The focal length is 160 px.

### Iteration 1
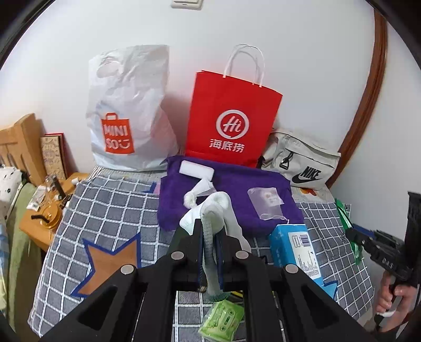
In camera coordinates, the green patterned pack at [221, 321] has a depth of 183 millimetres.
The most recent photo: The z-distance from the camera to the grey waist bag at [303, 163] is 465 millimetres.
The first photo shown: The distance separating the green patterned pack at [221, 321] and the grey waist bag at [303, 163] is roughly 493 millimetres.

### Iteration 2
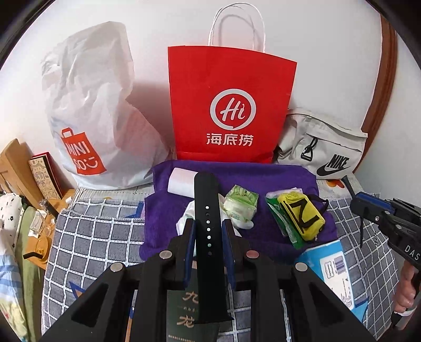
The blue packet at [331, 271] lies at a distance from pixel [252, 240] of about 152 millimetres.
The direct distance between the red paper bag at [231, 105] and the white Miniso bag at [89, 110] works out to 236 millimetres.
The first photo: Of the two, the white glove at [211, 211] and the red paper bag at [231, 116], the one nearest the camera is the white glove.

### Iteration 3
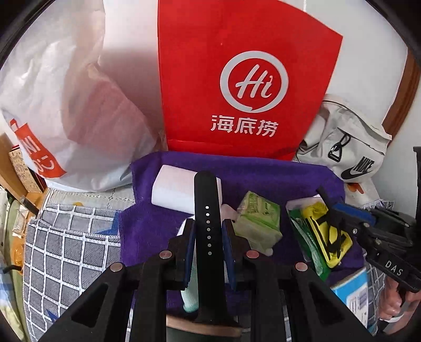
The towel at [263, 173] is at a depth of 261 millimetres.
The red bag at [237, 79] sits 157 millimetres from the camera.
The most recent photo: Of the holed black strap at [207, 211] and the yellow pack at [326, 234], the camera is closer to the holed black strap.
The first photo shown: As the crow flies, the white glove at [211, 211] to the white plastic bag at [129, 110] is 287 millimetres.
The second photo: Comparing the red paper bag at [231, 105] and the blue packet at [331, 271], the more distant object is the red paper bag.
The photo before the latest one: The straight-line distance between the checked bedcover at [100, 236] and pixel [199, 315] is 254 millimetres.
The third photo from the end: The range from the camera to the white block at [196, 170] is 386 millimetres.
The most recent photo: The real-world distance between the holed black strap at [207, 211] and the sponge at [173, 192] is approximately 64 millimetres.
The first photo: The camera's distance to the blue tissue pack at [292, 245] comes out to 279 millimetres.
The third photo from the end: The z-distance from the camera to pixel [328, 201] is 507 millimetres.
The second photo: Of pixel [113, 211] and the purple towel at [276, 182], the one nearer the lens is pixel [113, 211].
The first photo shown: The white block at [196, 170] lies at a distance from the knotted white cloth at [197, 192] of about 59 millimetres.
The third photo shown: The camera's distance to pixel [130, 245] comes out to 158 millimetres.
